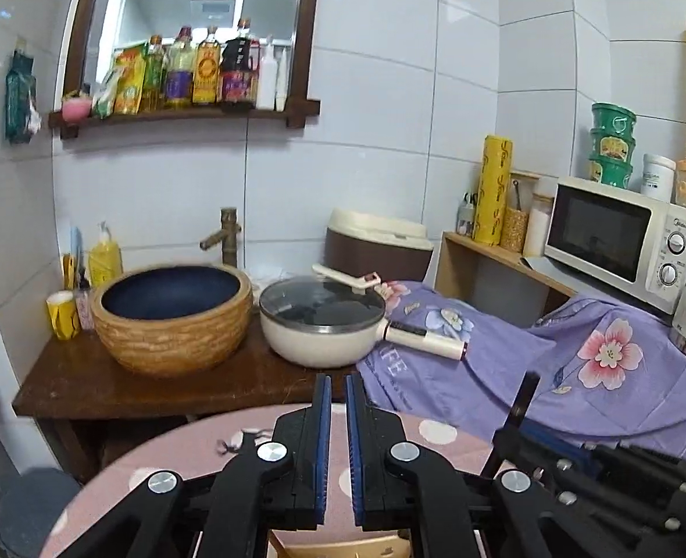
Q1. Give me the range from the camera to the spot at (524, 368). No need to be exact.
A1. 29in

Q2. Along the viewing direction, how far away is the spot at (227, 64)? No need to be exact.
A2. 29in

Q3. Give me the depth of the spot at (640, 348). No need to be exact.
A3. 22in

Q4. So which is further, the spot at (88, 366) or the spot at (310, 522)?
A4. The spot at (88, 366)

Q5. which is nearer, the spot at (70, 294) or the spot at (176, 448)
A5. The spot at (176, 448)

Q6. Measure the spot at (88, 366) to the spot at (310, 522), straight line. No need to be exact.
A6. 33in

